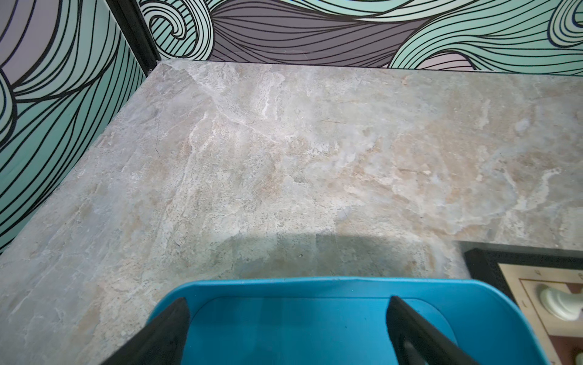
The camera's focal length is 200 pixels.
[INFO] point (306,152)/point (81,352) farther from lens: Point (306,152).
[INFO] point (450,230) distance from point (81,352): 299 millimetres.
[INFO] true distance point (220,198) to point (454,310): 202 millimetres.
[INFO] 3D dist point (273,203) to point (55,311): 180 millimetres.
[INFO] point (454,310)/point (450,230) farther from lens: Point (450,230).
[INFO] point (273,203) z distance from camera: 202 millimetres.
[INFO] point (55,311) depth (from camera): 151 millimetres.
